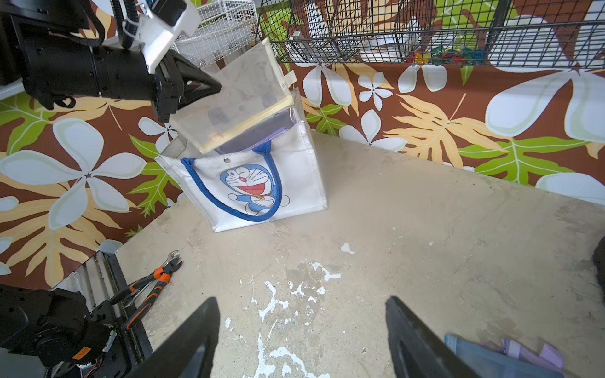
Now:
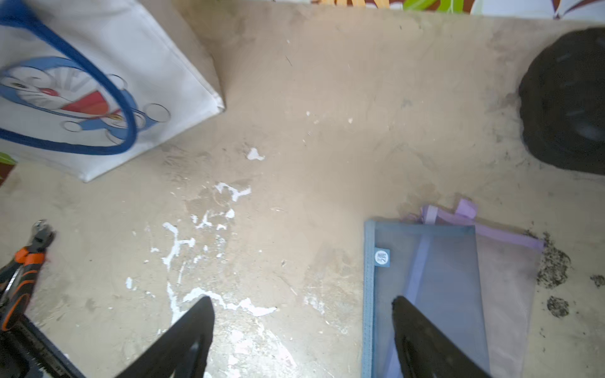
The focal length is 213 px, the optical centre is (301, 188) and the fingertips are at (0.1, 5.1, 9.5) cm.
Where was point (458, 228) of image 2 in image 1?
[544, 372]
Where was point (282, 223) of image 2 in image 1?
[366, 313]
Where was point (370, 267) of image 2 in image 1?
out of view
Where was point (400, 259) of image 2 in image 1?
out of view
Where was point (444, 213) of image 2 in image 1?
[528, 352]
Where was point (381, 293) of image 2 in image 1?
out of view
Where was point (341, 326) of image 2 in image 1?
out of view
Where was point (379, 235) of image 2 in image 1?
[460, 353]
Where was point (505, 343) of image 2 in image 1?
out of view
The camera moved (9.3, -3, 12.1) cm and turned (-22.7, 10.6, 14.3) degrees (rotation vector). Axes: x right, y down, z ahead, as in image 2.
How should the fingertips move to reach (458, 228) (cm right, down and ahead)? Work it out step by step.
Same point in image 1: (544, 372)
Lens distortion: small, but non-square pixels can throw off triangulation
Estimated depth ≈ 24.7 cm
Right of the camera ≈ 18.3 cm
Down from the camera ≈ 4.4 cm
Offset = (right, down, depth) - fingertips = (18.3, 4.4, 24.7) - (0.1, 5.1, 9.5) = (18.2, -0.7, 15.2) cm
Is that point where the fingertips would close? no
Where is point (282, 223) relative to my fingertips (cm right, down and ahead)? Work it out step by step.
Same point in image 1: (366, 313)
Lens distortion: small
Without the rotation = (366, 313) rotated by (22.7, -10.6, -14.3) degrees = (334, 203)
Disparity in x = 334 - 282 = 52 px
Pixels from centre = 334 - 301 = 33 px
Depth = (focal length × move right - pixels from centre × move ahead) / disparity = (213 × 9.3 - 33 × 12.1) / 52 = (1980.9 - 399.3) / 52 = 1581.6 / 52 = 30.4 cm
Right of the camera ≈ -2.6 cm
Down from the camera ≈ 4.7 cm
Offset = (right, down, depth) - fingertips = (-2.6, 4.7, 30.4) - (0.1, 5.1, 9.5) = (-2.7, -0.4, 20.9) cm
Is that point where the fingertips would close? no
